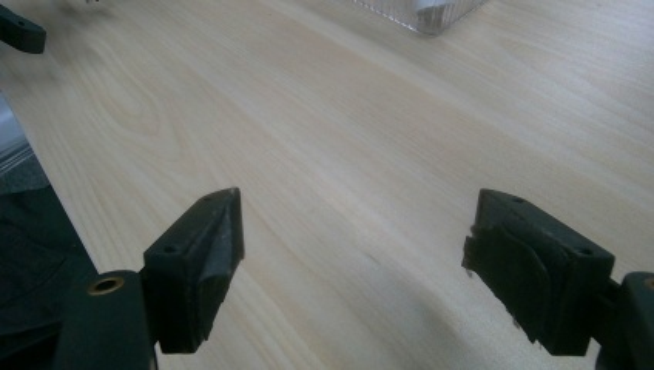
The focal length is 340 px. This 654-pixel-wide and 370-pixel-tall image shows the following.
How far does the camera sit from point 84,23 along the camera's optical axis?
283 millimetres

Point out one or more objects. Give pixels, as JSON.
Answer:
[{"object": "clear container", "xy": [423, 14]}]

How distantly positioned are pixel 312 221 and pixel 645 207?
14.8 centimetres

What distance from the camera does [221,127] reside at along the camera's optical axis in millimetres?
201

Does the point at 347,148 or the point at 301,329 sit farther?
the point at 347,148

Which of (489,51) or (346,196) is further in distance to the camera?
(489,51)

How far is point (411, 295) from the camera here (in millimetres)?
140

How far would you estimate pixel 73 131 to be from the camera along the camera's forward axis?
217 millimetres

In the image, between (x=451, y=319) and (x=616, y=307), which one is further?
(x=451, y=319)

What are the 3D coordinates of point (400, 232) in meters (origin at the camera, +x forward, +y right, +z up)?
(0.154, 0.034, -0.021)

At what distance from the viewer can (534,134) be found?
6.75 inches

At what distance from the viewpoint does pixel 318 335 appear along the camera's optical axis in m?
0.136

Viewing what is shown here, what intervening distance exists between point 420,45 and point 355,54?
0.042 meters

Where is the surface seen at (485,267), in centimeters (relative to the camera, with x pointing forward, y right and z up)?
(9.1, 4.4, -2.2)

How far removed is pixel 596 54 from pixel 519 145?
0.085 meters

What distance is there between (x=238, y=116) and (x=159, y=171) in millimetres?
56

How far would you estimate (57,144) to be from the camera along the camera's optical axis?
8.39 inches

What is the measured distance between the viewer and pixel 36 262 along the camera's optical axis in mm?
257
